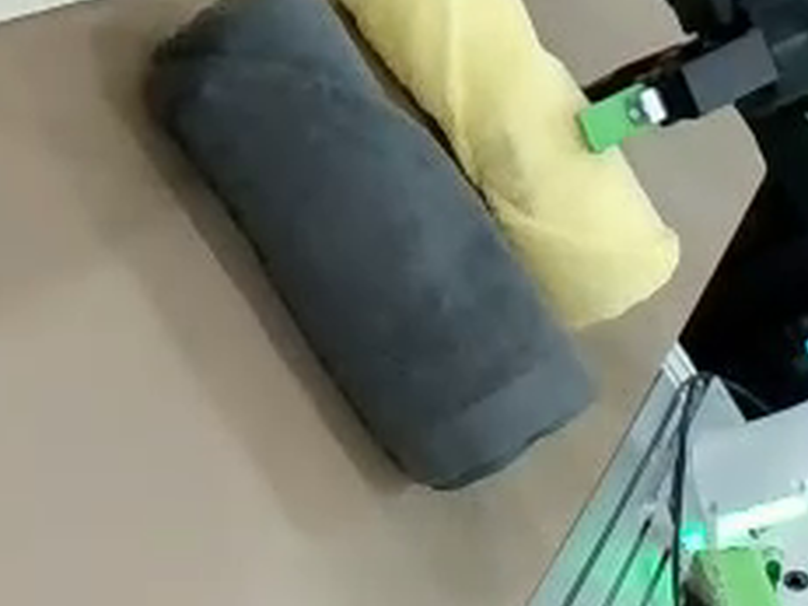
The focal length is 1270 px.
Operator: Hey, the place where the yellow towel near (435, 8) is: how would the dark grey towel near (404, 288) have to move to get there, in the camera's left/right, up/down and forward/back? (in cm) Positive means right and up and forward.
Robot: 2.7, 13.3, 15.5
Operator: Is the dark grey towel near (404, 288) wider than 5 centimetres across? Yes or no?
Robot: Yes
